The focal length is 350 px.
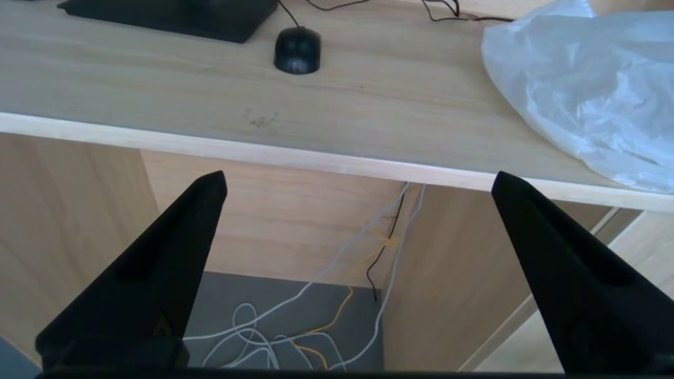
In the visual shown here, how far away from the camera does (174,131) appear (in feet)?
0.863

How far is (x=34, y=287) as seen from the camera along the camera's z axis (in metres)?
0.602

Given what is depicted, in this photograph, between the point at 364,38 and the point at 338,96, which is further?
the point at 364,38

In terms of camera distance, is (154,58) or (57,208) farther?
(57,208)

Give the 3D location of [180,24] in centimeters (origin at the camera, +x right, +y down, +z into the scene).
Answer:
(-19.5, -21.0, 42.3)

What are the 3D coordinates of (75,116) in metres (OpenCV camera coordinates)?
(-0.199, -0.060, 0.260)

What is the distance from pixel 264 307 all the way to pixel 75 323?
1.197m

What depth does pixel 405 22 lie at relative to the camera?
0.596 m

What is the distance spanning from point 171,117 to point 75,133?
2.61 inches

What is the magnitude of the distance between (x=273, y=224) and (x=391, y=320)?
47.9 cm

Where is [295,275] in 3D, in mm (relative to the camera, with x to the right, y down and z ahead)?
(-159, 285, 1259)

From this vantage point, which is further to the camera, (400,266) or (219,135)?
(400,266)

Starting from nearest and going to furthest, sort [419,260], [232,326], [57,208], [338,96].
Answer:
[338,96], [57,208], [419,260], [232,326]

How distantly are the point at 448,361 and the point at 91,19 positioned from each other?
78.8 centimetres

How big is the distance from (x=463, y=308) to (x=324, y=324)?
643 millimetres

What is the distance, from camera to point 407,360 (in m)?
0.923

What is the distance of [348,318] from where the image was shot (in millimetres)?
1195

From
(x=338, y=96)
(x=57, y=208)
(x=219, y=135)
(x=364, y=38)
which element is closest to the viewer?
(x=219, y=135)

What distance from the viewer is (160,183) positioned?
958 millimetres

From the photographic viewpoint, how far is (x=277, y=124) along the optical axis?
0.289 m

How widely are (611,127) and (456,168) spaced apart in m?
0.117

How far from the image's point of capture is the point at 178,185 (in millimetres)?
966

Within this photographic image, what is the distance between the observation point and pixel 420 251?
89.6 centimetres
